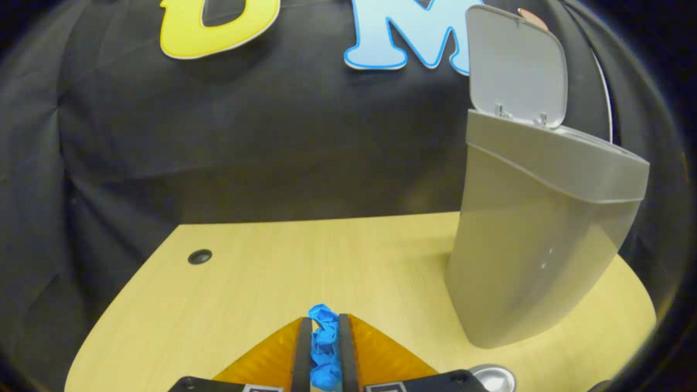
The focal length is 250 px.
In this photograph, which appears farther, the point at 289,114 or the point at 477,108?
the point at 289,114

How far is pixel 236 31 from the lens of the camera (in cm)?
37.0

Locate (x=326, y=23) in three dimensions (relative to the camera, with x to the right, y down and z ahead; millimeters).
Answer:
(-31, -416, 401)

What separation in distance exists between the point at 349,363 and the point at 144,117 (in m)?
0.652

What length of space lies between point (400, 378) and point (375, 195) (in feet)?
1.672

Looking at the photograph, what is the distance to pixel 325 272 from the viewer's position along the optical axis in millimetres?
413

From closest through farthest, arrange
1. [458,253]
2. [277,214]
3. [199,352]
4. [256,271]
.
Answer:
[199,352], [458,253], [256,271], [277,214]

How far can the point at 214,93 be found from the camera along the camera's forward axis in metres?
0.423

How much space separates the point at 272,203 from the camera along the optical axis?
1.807ft

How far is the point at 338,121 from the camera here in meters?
0.485

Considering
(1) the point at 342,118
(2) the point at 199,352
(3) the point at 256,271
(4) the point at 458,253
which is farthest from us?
(1) the point at 342,118

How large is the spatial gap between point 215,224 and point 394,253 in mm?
446

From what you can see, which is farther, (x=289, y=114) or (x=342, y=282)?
(x=289, y=114)

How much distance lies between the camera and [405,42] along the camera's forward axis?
0.420 m

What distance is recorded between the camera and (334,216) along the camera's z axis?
582 mm

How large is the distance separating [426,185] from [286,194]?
1.082 ft

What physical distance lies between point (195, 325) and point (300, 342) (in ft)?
1.009

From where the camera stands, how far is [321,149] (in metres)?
0.507

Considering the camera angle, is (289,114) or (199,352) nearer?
(199,352)

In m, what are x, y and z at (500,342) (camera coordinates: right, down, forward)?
(0.214, 0.214, 0.228)

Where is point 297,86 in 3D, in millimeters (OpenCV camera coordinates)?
(-95, -251, 446)

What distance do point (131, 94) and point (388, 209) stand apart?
723mm

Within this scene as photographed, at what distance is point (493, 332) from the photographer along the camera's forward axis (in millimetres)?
225
